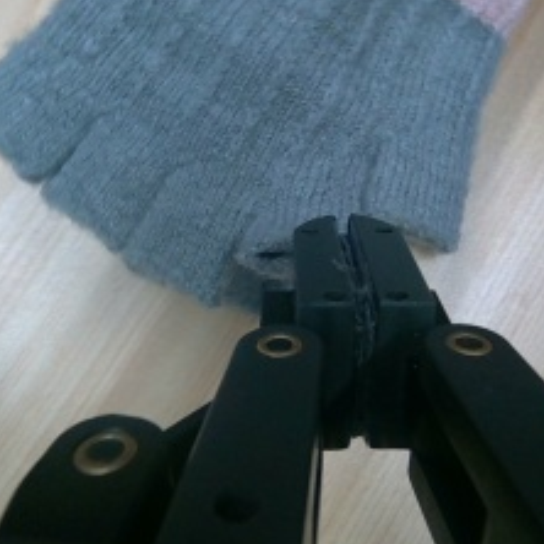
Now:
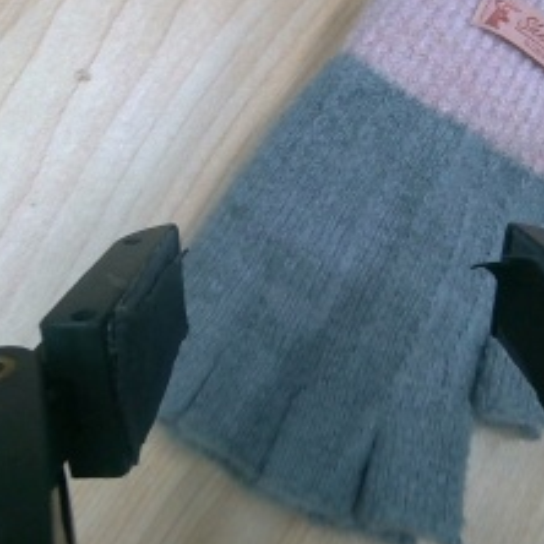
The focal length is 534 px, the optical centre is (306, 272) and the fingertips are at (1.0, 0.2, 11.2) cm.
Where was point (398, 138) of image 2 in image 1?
out of view
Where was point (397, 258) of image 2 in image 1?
[294, 40]
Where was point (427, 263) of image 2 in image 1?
[325, 53]
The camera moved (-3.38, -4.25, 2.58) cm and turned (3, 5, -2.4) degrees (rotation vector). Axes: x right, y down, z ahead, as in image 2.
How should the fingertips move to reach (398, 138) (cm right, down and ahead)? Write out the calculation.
In image 1: out of view, so can't triangulate
Depth by eye ≈ 15.2 cm
Right of the camera = (x − centre x) × depth ÷ focal length = (398 − 306) × 15.2 ÷ 534 = 2.6 cm
Down from the camera = (y − centre y) × depth ÷ focal length = (138 − 272) × 15.2 ÷ 534 = -3.8 cm
Offset = (right, down, depth) − fingertips = (2.6, -3.8, 15.2) − (1.0, 0.2, 11.2) = (1.6, -4.0, 4.0) cm
Would the fingertips close on that exact spot? no
